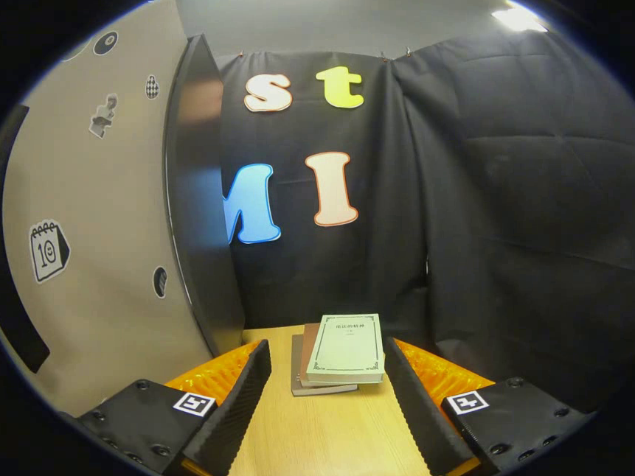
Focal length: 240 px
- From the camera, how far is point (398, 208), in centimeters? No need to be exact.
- 86 centimeters.
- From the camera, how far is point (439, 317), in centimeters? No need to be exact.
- 85 centimeters.
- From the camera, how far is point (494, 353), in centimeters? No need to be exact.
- 61 centimeters.
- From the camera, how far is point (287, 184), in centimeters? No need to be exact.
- 84 centimeters.
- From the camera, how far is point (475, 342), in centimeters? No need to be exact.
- 70 centimeters.
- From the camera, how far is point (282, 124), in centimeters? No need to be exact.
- 82 centimeters.
